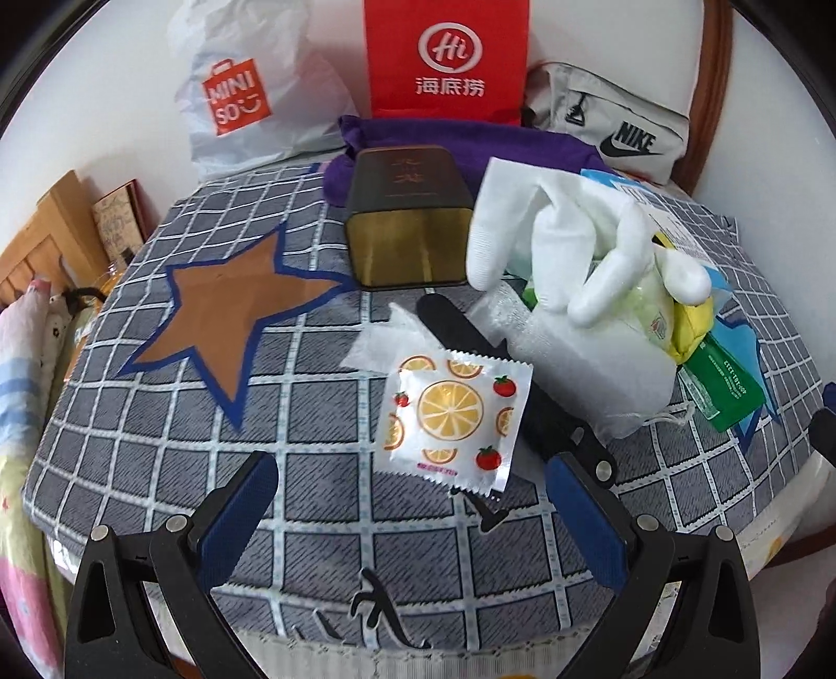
Could you estimate how far the fruit-print sachet is from the camera? Answer: 5.5 inches
How wide must the gripper open to fit around the fruit-print sachet? Answer: 2.5 inches
Say how far the fruit-print sachet @ (x=451, y=411) is from the purple towel @ (x=471, y=142). Answer: 16.3 inches
In the actual world, the grey NIKE pouch @ (x=640, y=138) is how far from the white plastic bag @ (x=259, y=121)? Answer: 22.8 inches
Can you see whether the purple towel or the white plastic bag @ (x=259, y=121) is farther from the camera? Answer: the purple towel
